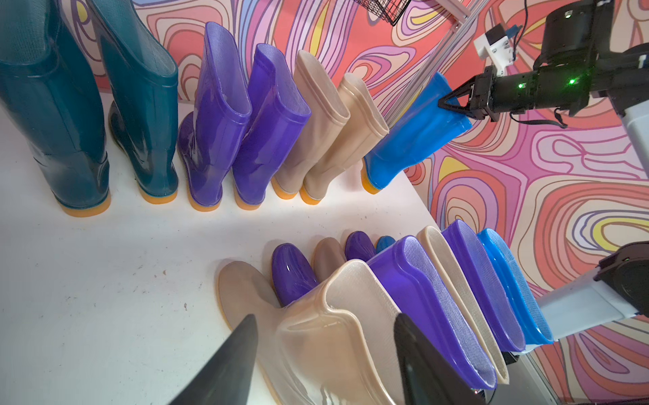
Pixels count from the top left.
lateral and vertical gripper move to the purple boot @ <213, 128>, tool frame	left: 15 centimetres; up: 3 centimetres
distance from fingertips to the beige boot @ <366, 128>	38 centimetres
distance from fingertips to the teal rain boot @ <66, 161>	37 centimetres
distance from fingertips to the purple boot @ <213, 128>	28 centimetres
